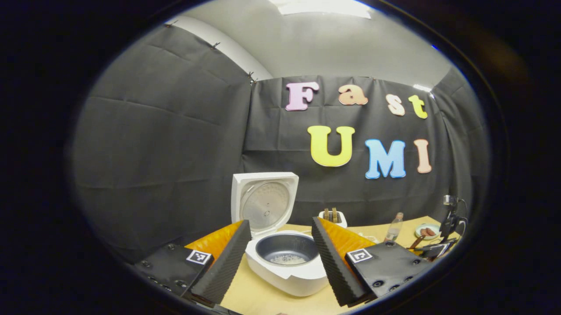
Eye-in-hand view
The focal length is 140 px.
(1) Please tell me the depth of point <335, 247> as seen from the camera. Give it in cm. Roughly is fine.
Solution: 8 cm
(2) How far is point <264, 115> from point <306, 155> in cm? Roughly is fine.
Solution: 58 cm
(3) Point <300, 217> is how far from the camera in cm? Roughly is fine.
Solution: 98 cm
(4) Estimate the camera's range to point <286, 189>. Give it in cm. Roughly is fine.
Solution: 52 cm
(5) Give me the range from the camera to point <175, 194>. Give it in cm. Roughly is fine.
Solution: 60 cm
(6) Guess how far point <306, 155> is from the lens. Give it in cm. Roughly is fine.
Solution: 104 cm
(7) i need the depth for point <264, 115>
Give it in cm. Roughly is fine.
Solution: 122 cm
